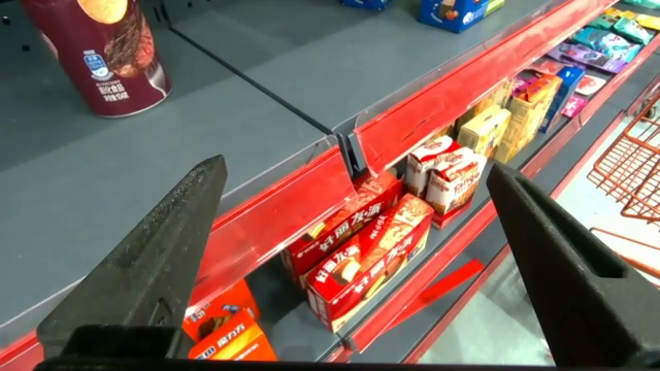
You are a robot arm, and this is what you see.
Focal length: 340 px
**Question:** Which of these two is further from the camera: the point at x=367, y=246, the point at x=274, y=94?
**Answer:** The point at x=367, y=246, it's more distant.

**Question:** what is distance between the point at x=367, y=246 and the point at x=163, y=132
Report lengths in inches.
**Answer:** Around 14.1 inches.

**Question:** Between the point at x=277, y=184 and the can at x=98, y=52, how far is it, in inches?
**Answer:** approx 6.0 inches

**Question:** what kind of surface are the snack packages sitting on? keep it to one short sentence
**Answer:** they're on grey shelves with red front edges.

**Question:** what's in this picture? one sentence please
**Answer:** a gripper's two black fingers reach toward store shelves with red edges, holding red snack boxes, other colourful packages and a dark red can.

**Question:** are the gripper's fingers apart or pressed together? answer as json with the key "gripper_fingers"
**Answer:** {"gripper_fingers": "apart"}

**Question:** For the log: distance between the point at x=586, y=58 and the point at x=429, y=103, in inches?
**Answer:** Best guess: 43.9 inches.

